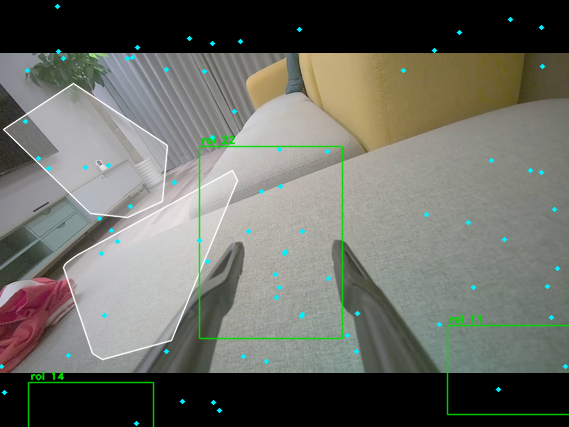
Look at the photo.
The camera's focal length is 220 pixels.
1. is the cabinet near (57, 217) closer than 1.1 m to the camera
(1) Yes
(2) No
2
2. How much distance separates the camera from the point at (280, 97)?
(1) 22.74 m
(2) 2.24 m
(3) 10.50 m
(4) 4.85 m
2
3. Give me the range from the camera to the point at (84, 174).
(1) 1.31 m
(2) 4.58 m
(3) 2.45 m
3
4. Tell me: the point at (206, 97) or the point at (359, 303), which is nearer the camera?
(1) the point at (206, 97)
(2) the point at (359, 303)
2
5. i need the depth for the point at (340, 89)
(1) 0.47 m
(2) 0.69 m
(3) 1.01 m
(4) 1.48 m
2
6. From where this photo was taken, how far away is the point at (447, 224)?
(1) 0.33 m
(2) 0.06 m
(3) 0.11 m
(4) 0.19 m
4
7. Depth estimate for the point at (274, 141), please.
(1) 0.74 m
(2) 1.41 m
1
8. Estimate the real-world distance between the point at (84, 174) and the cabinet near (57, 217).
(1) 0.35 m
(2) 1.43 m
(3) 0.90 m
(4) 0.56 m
3
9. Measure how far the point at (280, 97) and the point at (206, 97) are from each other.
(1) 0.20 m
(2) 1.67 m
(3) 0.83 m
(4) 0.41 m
2
